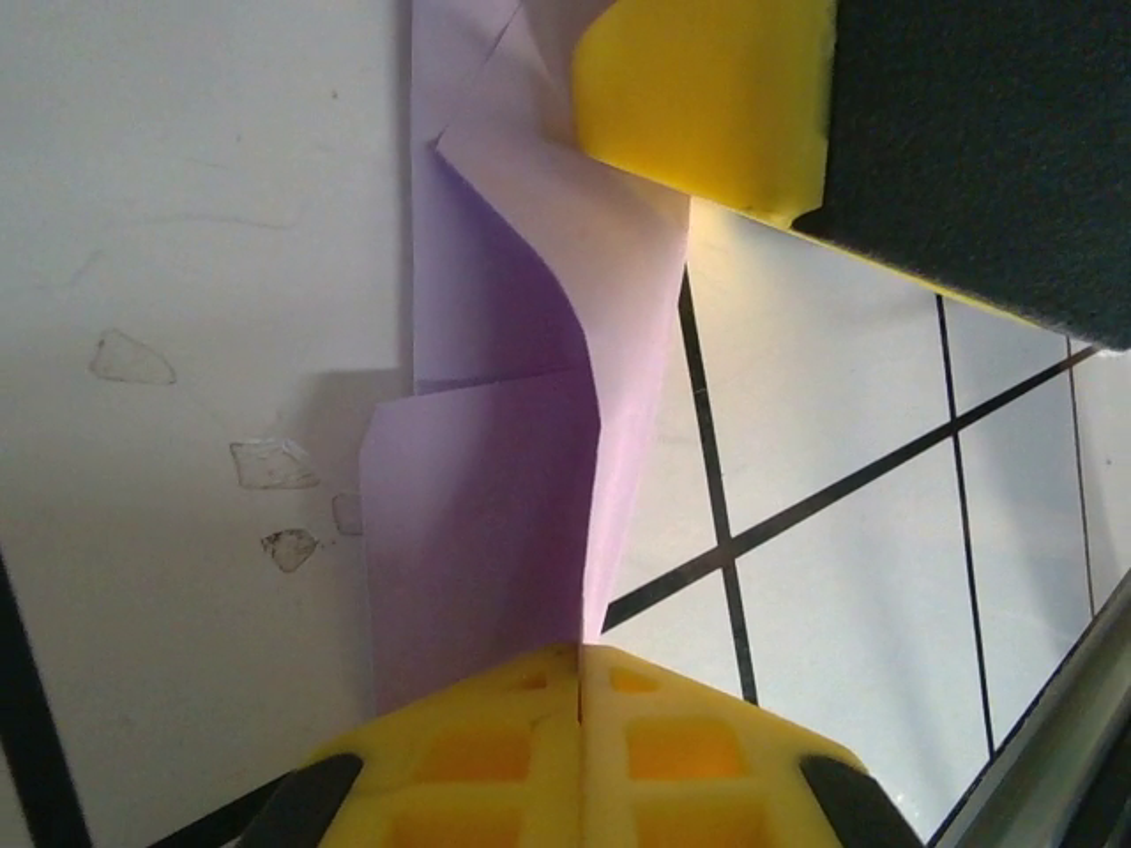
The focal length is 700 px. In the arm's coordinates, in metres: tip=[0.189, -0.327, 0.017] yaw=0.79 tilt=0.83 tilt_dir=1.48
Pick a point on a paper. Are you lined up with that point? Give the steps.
Paper: pixel (500, 476)
Where the gripper would land, going straight down: (533, 667)
Offset right in the image ≈ -0.007 m
Offset up in the image ≈ 0.028 m
Image right, in the arm's axes = (cos(yaw), sin(yaw)) = (cos(0.79), sin(0.79)) = (0.704, 0.710)
Image up, in the arm's axes = (-sin(yaw), cos(yaw)) = (-0.710, 0.704)
Move = offset right · image right + offset up · image up = -0.007 · (0.704, 0.710) + 0.028 · (-0.710, 0.704) = (-0.025, 0.015) m
New position = tip + move = (0.189, -0.327) + (-0.025, 0.015) = (0.164, -0.312) m
Length of the move = √((-0.025)² + 0.015²) = 0.029 m
Lined up (within 0.02 m)? 0.029 ≥ 0.02, so no
